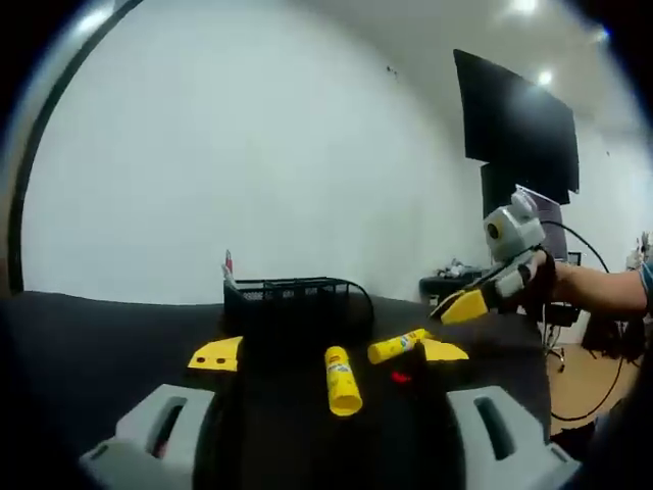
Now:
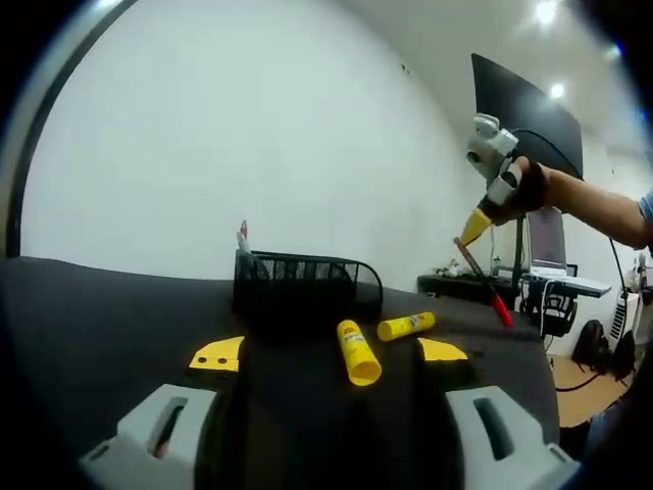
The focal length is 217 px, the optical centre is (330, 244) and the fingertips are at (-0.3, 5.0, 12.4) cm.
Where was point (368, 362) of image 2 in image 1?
[349, 396]
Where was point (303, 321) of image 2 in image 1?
[295, 345]
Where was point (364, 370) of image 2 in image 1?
[346, 401]
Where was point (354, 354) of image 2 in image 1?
[335, 386]
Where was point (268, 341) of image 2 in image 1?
[257, 368]
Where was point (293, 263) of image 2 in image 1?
[281, 291]
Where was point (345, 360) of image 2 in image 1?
[328, 390]
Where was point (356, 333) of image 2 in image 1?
[341, 362]
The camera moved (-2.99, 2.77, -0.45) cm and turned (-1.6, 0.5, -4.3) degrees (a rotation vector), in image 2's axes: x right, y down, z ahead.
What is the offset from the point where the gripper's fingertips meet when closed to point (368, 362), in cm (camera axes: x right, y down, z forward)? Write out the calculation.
Match in image 1: (349, 396)
Lens distortion: too large to triangulate
Estimated depth ≈ 16.7 cm
Right of the camera ≈ 3.4 cm
Down from the camera ≈ 10.4 cm
Offset = (right, down, depth) − fingertips = (3.4, 10.4, 16.7) − (-0.3, 5.0, 12.4) = (3.7, 5.4, 4.3) cm
Would the fingertips close on that exact spot? no
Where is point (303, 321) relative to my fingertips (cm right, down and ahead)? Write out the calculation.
Match in image 1: (295, 345)
Lens distortion: too large to triangulate
Estimated depth ≈ 32.9 cm
Right of the camera ≈ -4.2 cm
Down from the camera ≈ 12.3 cm
Offset = (right, down, depth) − fingertips = (-4.2, 12.3, 32.9) − (-0.3, 5.0, 12.4) = (-3.9, 7.3, 20.5) cm
Would the fingertips close on that exact spot? no
